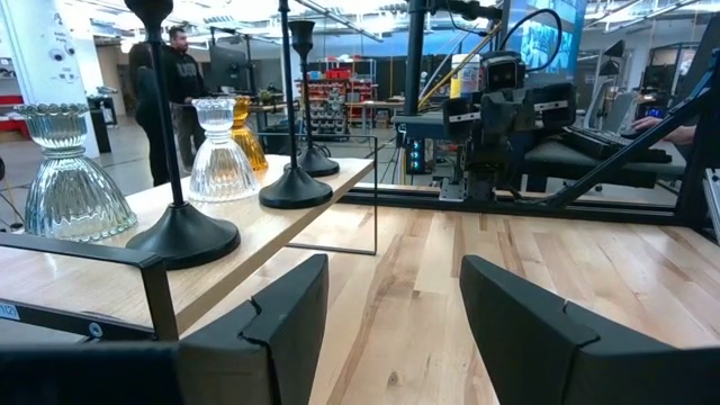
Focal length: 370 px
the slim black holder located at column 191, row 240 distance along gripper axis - 0.122 m
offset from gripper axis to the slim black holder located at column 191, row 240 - 0.124 m left; 0.048 m down
